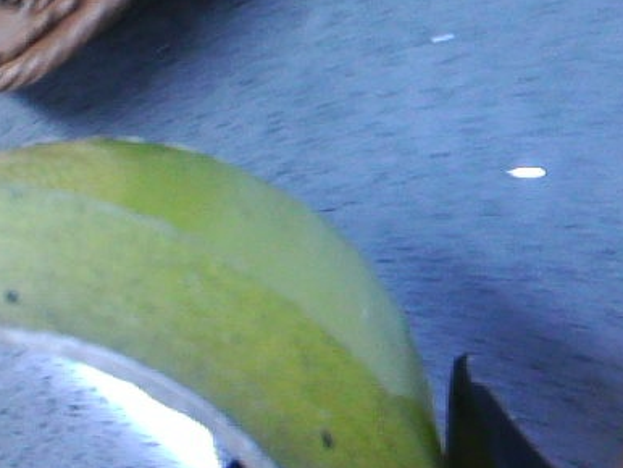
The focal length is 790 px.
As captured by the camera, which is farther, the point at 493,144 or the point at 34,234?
the point at 493,144

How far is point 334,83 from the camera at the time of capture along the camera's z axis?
30.7 cm

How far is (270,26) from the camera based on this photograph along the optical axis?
31.5cm

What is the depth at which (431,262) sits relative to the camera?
0.943 ft

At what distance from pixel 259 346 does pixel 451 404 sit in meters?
0.04

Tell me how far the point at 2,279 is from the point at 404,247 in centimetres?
22.0

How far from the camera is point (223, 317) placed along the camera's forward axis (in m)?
0.08

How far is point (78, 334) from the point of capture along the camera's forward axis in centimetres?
7.8

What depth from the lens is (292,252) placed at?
0.10m

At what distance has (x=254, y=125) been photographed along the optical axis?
30.6cm

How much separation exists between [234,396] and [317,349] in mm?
10

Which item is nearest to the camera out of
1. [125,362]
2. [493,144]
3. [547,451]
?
[125,362]

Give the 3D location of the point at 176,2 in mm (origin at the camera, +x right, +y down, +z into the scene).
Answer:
(-53, -92, 321)

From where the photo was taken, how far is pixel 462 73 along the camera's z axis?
0.993 feet

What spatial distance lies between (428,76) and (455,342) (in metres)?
0.10

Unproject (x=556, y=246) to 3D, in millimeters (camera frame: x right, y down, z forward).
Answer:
(89, 4, 284)

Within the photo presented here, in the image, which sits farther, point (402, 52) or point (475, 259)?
point (402, 52)

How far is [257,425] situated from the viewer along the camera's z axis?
0.257ft

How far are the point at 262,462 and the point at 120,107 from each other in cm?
25.4

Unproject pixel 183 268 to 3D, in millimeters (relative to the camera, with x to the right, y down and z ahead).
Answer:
(-13, 3, 80)

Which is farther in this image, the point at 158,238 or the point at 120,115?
the point at 120,115

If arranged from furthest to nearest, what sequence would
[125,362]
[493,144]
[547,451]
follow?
[493,144], [547,451], [125,362]

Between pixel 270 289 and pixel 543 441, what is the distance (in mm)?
215
